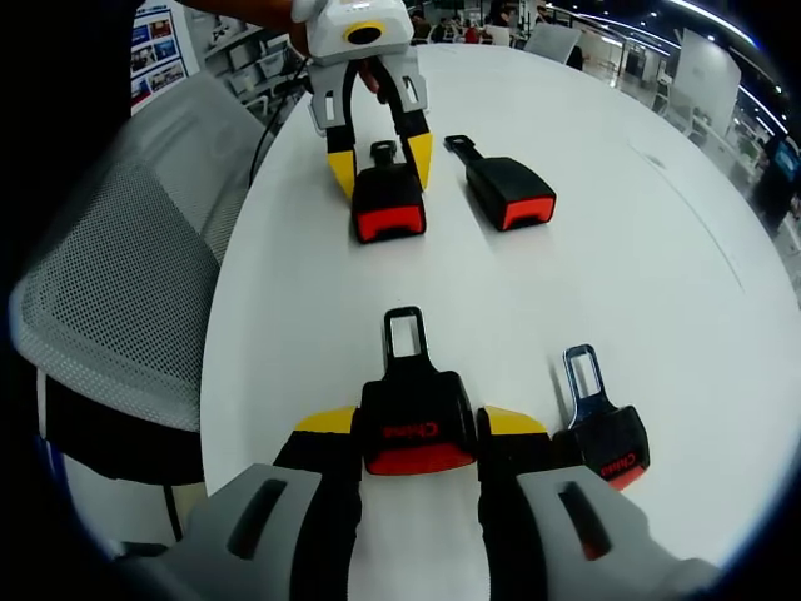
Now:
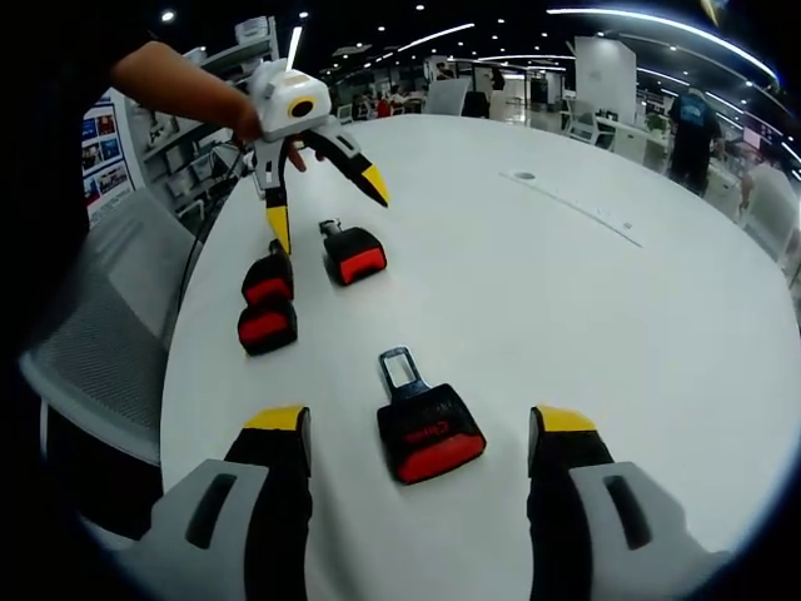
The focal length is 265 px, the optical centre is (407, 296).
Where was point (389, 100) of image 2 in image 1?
[479, 30]
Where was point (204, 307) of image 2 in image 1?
[282, 214]
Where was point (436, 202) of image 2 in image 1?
[579, 154]
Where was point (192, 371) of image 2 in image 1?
[262, 307]
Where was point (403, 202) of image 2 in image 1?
[544, 140]
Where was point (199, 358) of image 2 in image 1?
[275, 289]
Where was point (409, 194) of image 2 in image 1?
[548, 134]
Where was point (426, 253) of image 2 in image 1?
[588, 216]
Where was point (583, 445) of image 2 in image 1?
on the gripper
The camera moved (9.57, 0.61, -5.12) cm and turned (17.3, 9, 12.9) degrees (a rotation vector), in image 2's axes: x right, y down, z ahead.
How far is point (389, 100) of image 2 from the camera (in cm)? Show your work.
In image 1: (479, 30)
Lens distortion: too large to triangulate
Estimated depth: about 379.6 cm
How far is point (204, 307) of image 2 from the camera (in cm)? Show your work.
In image 1: (282, 214)
Lens distortion: too large to triangulate
Estimated depth: about 26.4 cm
